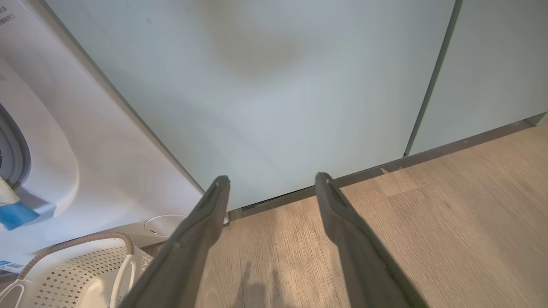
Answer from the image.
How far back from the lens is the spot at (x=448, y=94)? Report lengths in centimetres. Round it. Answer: about 35 cm
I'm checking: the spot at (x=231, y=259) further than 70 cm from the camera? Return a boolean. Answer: false
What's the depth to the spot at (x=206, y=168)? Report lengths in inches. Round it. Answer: about 14 in
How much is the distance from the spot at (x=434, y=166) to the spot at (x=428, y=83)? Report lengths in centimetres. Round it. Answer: about 31 cm
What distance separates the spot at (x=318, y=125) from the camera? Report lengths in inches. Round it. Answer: about 13 in
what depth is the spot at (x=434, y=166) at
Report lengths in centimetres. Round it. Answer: about 53 cm
